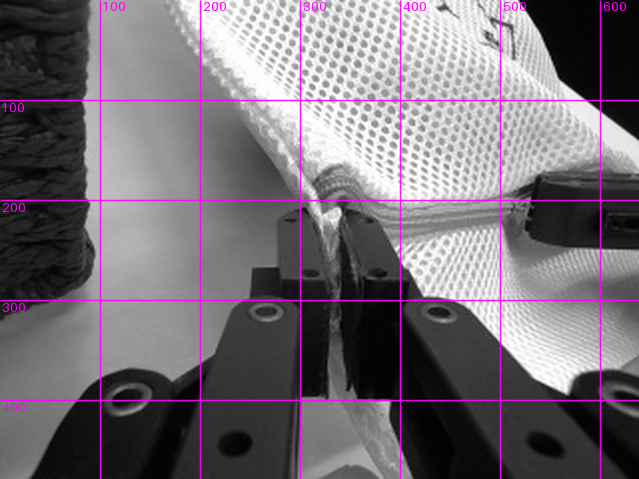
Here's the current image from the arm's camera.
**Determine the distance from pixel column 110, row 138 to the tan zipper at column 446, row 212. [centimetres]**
12.4 centimetres.

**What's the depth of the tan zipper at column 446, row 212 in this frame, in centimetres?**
15.1 centimetres.

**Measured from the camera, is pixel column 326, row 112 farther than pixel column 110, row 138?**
Nope.

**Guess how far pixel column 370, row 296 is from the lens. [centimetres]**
7.8 centimetres.

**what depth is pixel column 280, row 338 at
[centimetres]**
6.5 centimetres.

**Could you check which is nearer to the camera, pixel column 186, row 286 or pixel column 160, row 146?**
Pixel column 186, row 286.

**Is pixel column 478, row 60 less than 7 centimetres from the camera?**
Nope.

